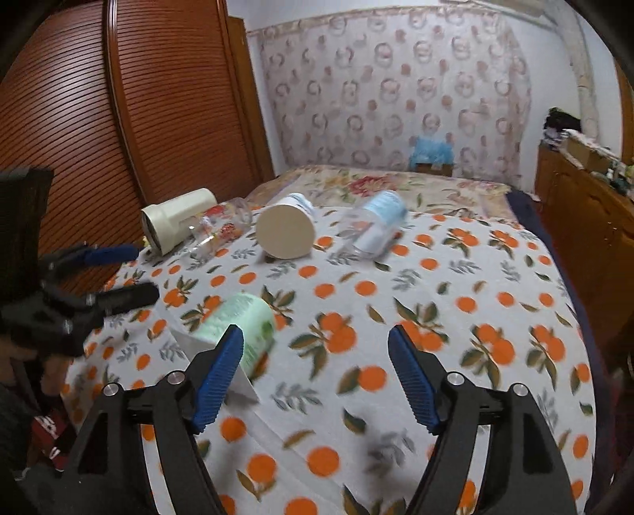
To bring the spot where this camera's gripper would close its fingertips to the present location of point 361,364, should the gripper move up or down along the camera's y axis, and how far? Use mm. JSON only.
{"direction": "down", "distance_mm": 38}

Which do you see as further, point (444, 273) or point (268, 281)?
point (268, 281)

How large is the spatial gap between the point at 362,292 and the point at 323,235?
0.121m

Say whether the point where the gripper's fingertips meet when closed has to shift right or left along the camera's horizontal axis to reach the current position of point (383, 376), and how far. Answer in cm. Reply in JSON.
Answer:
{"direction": "right", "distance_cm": 4.8}

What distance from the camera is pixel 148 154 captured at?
2.413 ft

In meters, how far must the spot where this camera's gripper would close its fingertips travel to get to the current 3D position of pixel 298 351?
0.073

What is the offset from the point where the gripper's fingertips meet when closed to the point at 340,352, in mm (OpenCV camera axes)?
(18, 32, 56)

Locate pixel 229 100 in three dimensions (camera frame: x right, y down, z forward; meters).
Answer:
(-0.474, -0.911, 1.055)

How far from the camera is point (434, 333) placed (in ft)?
0.595

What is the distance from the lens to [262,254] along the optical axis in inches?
12.58

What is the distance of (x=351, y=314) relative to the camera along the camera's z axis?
21.4cm

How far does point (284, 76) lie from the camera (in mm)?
1724

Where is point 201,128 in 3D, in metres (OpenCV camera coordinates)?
(-0.551, -0.665, 0.951)

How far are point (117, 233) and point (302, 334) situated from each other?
3.017ft

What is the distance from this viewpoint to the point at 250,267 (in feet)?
0.984

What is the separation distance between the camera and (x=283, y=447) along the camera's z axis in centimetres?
12.8

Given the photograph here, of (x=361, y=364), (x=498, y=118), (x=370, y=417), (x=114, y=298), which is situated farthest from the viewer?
(x=498, y=118)

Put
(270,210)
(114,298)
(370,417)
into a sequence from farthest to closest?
1. (270,210)
2. (370,417)
3. (114,298)

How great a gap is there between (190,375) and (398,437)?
13.1 cm

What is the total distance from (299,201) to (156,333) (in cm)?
24.1

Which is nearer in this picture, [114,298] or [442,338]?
[114,298]

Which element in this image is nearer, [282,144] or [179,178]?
[179,178]

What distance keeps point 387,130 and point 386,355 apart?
81.49 inches

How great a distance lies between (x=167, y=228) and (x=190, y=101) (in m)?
0.935

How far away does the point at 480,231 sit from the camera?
283mm

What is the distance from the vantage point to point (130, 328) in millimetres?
239

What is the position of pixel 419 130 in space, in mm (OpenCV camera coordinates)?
(851, -1115, 1647)
